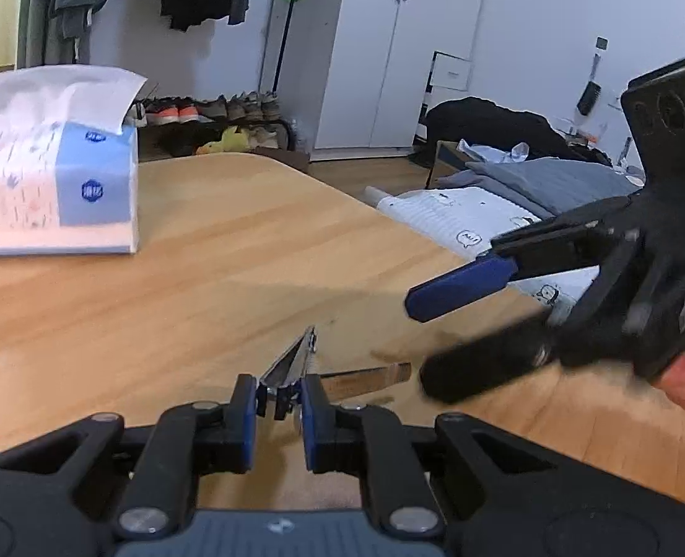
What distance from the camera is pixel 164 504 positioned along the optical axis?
2.35 inches

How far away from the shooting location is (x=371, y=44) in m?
1.941

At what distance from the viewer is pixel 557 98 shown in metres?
2.215

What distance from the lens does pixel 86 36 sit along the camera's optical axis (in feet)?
4.447

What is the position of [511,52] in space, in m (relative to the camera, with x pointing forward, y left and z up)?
(2.313, -1.025, 1.286)

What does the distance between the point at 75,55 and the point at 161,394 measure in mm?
1721

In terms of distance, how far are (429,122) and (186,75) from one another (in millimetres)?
1101

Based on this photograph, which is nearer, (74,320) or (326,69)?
(74,320)

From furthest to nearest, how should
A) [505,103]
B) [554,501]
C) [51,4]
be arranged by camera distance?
[505,103] → [51,4] → [554,501]

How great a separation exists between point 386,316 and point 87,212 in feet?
0.597

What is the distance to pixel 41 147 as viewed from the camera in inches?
8.24

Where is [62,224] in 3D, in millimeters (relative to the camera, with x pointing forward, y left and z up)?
(224, 158, 31)

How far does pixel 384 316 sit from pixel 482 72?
2.675 m

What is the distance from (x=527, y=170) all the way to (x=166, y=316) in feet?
2.933

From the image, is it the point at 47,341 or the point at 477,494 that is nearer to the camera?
the point at 477,494

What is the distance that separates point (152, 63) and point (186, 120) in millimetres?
332

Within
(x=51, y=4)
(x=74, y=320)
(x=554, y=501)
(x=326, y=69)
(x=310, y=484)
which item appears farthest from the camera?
(x=326, y=69)

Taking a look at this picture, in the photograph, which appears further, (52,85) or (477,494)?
(52,85)

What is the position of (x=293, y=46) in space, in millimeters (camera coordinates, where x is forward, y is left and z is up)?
(1940, 204, 1085)

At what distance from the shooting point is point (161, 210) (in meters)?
0.314

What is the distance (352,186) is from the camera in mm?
1963

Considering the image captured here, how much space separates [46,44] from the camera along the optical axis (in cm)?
129.2

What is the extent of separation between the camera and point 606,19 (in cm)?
185.5
